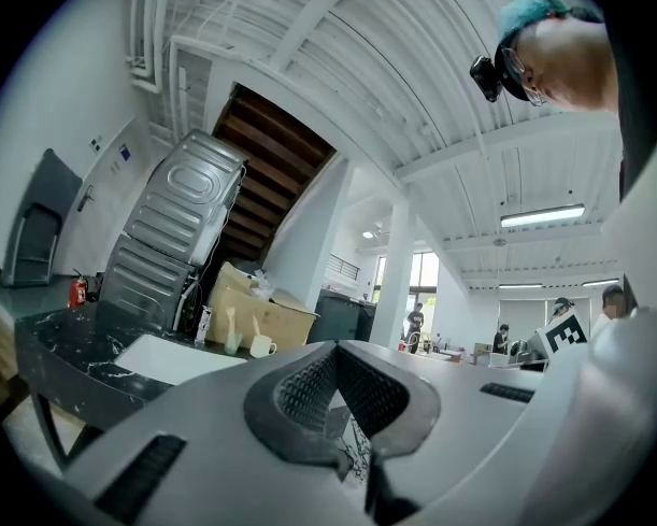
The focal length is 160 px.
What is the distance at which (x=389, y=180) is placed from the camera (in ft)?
5.432

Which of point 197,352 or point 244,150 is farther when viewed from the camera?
point 244,150

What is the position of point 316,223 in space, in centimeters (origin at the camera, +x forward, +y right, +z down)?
(158.5, -11.8, -39.6)

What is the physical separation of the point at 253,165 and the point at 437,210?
2.637 metres

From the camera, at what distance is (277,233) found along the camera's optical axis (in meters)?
2.538

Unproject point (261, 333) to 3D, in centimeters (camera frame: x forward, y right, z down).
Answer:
(76.4, -34.4, 36.5)

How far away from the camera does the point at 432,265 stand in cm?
460.2

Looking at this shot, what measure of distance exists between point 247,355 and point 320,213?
1362mm

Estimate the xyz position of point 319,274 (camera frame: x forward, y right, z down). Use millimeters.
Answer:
(1263, -67, 93)

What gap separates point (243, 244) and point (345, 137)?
213.5 centimetres

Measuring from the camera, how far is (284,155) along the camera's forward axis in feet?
5.262

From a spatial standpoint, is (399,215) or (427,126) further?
(399,215)

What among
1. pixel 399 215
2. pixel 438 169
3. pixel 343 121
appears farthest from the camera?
pixel 399 215

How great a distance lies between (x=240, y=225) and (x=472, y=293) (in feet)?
21.933

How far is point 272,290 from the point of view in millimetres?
938

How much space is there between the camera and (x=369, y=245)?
3903 mm

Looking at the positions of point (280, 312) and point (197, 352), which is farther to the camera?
point (280, 312)

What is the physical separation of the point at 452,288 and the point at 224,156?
6336mm

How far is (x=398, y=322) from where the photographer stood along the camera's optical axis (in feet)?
4.860

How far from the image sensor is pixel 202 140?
0.780 m

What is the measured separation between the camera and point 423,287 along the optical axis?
4640mm

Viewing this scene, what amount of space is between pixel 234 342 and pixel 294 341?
0.340 meters

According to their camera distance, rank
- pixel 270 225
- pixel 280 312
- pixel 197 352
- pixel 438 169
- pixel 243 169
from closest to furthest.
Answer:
pixel 197 352 → pixel 280 312 → pixel 243 169 → pixel 438 169 → pixel 270 225
